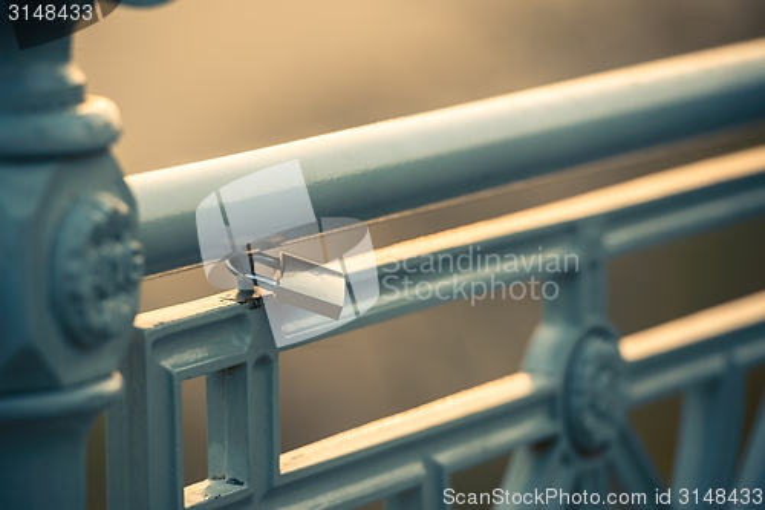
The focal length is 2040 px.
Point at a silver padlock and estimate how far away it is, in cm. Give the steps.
Pixel: (292, 281)
Edge pixels: (227, 261), (345, 297)
Size in pixels = sqrt((345 - 227)**2 + (297 - 261)**2) = 123 px
Actual size ~ 7.0 cm
Depth = focal length * actual size / size in pixels = 2040 * 7.0 / 123 = 116.1 cm
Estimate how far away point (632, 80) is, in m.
1.396
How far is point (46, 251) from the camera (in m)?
0.983
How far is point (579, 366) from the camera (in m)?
1.396
